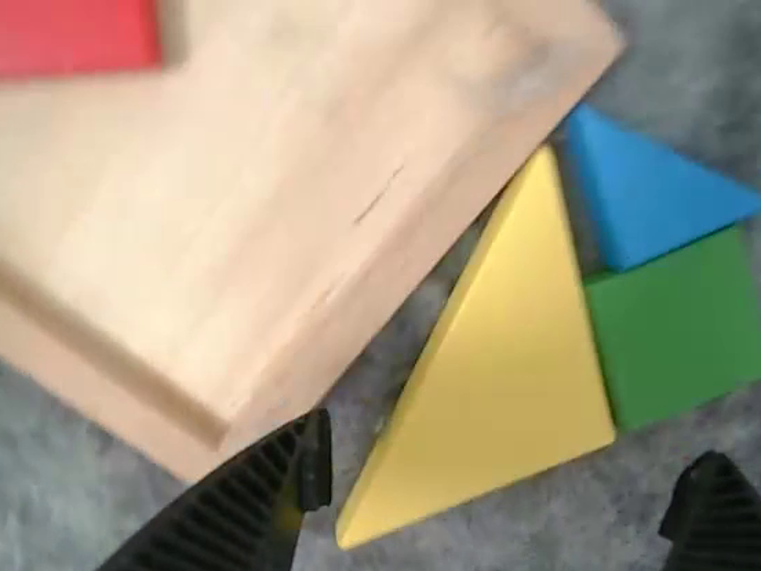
> please estimate depth for the green square at (677, 323)
approximately 13.6 cm
> How much distance separates the camera from the wooden tray at (181, 244)?
approximately 13.0 cm
> What's the length of the vector from the blue triangle at (655, 200) to the green square at (677, 323)?
approximately 2.8 cm
